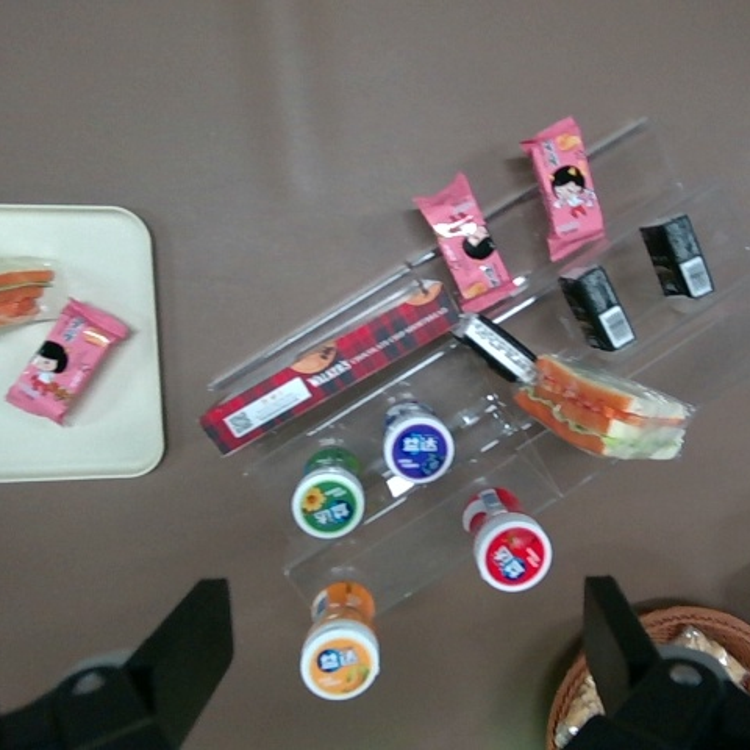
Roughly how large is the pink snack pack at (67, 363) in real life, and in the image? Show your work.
Real size ≈ 11.4 cm
Endpoints: (34, 413), (102, 312)
Size in pixels = √((102 - 34)² + (413 - 312)²) = 122 px
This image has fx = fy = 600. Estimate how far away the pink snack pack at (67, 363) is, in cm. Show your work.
Distance from the camera = focal length × real size / size in pixels = 600 × 11.4 / 122 = 56.1 cm
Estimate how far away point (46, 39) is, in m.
0.550
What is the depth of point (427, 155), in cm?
61.2
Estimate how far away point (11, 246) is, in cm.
56.9
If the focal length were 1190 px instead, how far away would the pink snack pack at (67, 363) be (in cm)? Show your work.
Distance from the camera = focal length × real size / size in pixels = 1190 × 11.4 / 122 = 111.2 cm
